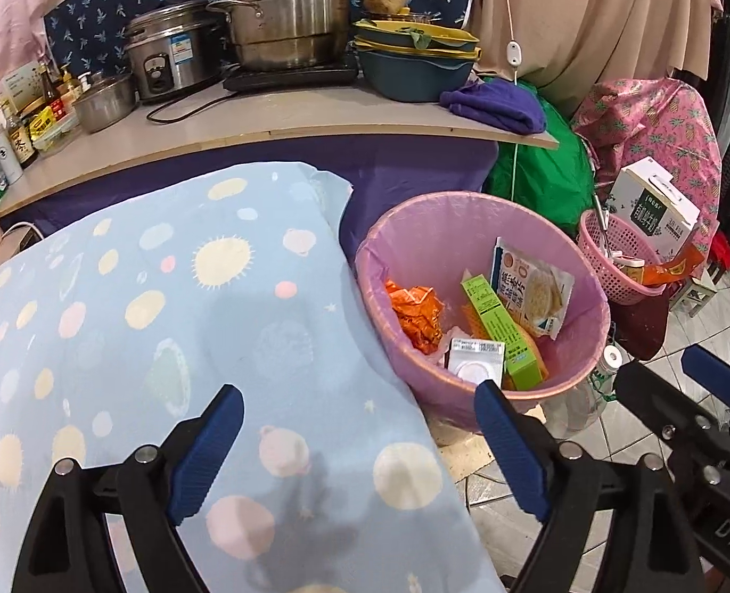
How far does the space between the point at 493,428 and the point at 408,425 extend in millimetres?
139

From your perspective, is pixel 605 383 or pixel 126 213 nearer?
pixel 126 213

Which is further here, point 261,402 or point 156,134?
point 156,134

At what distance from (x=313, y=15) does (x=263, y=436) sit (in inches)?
27.19

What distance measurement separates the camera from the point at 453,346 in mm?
260

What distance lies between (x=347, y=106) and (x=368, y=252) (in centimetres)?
35.8

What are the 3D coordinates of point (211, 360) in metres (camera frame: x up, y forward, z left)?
(-0.052, 0.240, 0.123)

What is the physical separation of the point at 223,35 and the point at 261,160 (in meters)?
0.53

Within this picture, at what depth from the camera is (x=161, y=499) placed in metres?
0.05

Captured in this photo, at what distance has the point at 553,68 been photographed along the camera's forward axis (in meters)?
0.68

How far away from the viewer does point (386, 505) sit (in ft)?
0.61

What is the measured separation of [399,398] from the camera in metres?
0.24

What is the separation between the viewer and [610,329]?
23.79 inches

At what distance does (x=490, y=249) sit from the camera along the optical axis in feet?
1.23

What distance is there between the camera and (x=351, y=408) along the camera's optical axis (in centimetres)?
22.8

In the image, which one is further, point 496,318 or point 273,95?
point 273,95

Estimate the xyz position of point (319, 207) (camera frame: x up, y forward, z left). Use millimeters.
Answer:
(107, 382, 55)
